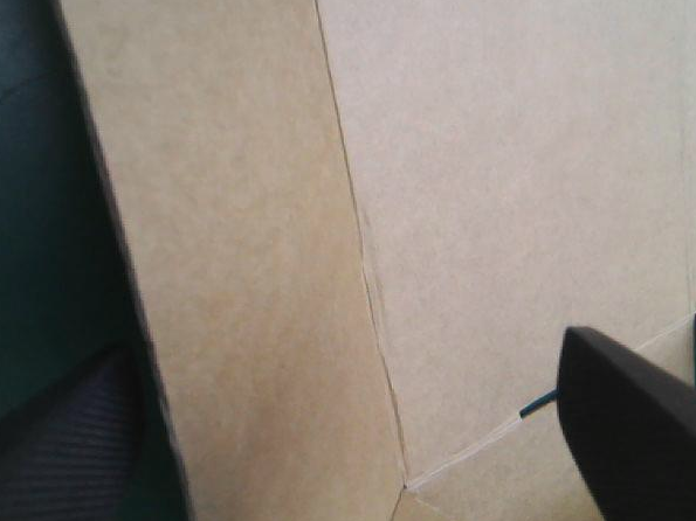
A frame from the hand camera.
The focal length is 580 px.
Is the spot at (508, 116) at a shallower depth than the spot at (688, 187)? yep
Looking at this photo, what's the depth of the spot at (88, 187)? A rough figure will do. roughly 150 millimeters
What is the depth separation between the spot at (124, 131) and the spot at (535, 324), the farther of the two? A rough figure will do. roughly 152 millimeters
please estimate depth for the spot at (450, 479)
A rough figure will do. roughly 235 millimeters
